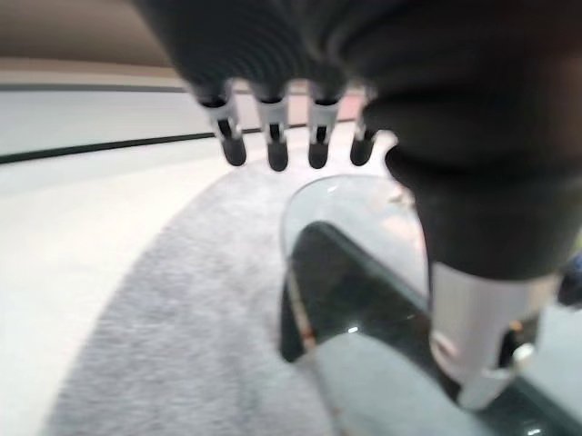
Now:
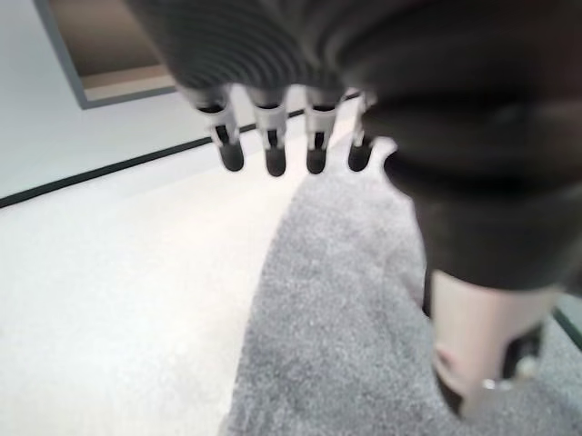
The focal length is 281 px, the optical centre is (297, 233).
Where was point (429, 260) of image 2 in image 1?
on the gripper
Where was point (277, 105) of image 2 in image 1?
on the gripper
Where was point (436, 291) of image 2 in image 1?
on the gripper
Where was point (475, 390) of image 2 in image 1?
on the gripper
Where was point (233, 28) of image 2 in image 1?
on the gripper
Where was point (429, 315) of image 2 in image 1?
[285, 359]
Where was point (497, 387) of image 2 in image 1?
on the gripper
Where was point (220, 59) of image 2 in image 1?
on the gripper
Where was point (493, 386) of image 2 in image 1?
on the gripper
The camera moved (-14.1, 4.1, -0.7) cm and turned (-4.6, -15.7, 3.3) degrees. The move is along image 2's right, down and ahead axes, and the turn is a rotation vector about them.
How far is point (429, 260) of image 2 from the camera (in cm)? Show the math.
In image 1: it moves with the camera, so can't triangulate
Depth by eye: about 5.7 cm
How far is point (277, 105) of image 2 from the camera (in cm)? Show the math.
In image 1: it moves with the camera, so can't triangulate
Depth by eye: about 10.8 cm
